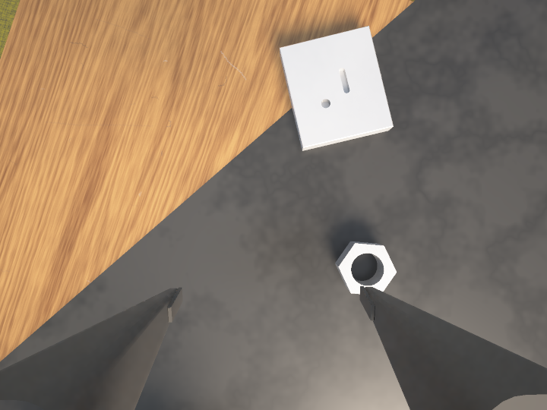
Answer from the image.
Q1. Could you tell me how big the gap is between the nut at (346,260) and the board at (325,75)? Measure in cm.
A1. 7

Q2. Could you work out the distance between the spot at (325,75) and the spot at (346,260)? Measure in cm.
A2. 12

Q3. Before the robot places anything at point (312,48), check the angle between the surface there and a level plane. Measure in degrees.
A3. 0

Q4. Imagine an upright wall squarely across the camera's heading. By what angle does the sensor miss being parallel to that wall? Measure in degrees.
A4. 87

